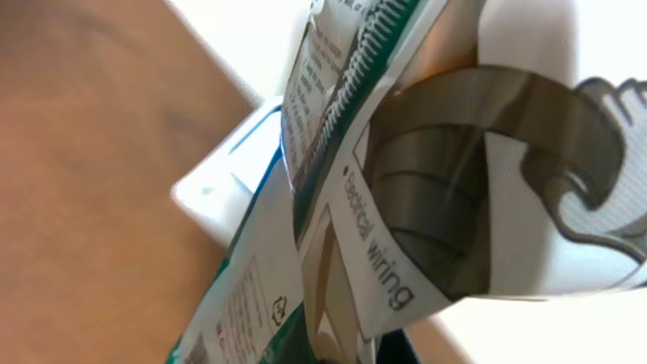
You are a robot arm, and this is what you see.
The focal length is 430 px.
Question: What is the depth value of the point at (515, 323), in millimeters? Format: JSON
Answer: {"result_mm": 523}

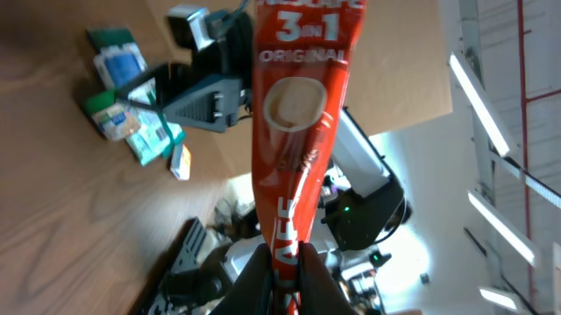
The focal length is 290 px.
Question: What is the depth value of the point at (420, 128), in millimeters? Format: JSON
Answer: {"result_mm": 3409}

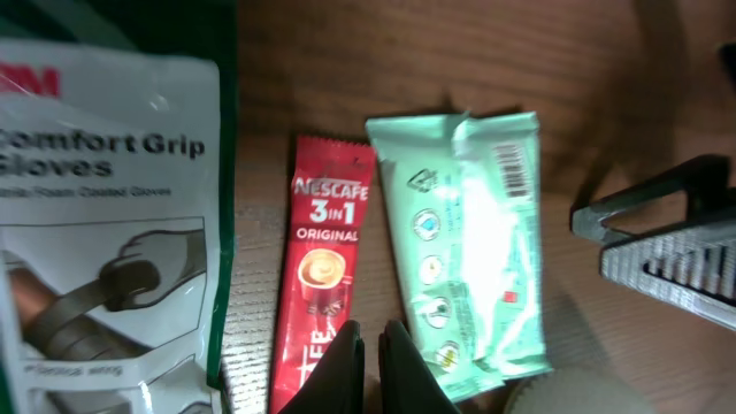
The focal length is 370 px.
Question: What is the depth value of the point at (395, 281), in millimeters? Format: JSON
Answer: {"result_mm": 176}

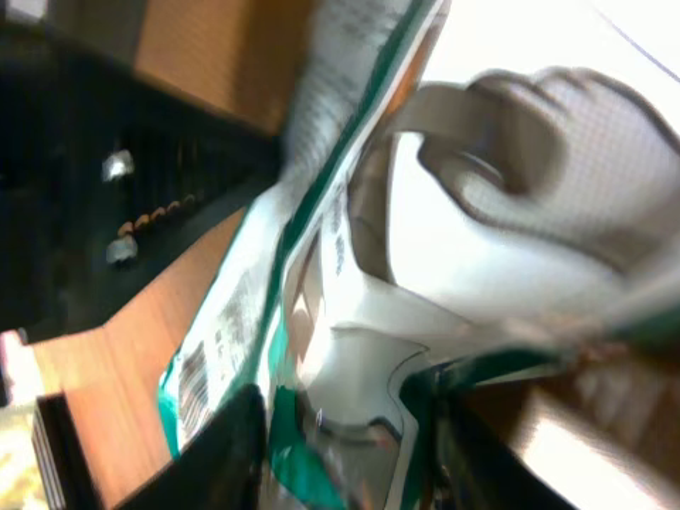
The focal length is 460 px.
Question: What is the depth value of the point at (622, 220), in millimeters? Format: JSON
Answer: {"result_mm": 84}

